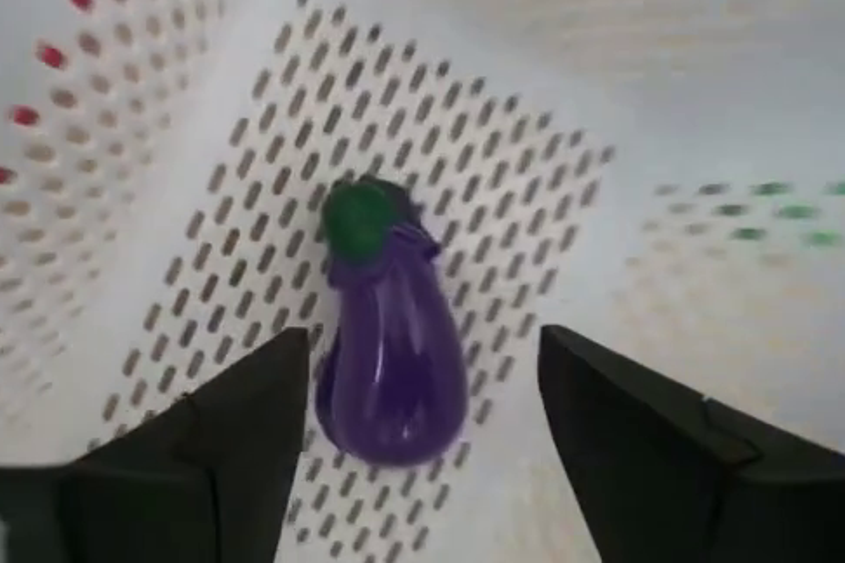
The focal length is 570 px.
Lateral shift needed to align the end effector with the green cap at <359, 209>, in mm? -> About 13mm left.
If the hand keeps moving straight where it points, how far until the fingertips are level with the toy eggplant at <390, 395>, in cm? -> Approx. 1.0cm.
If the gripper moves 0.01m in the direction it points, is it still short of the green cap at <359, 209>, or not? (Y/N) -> Y.
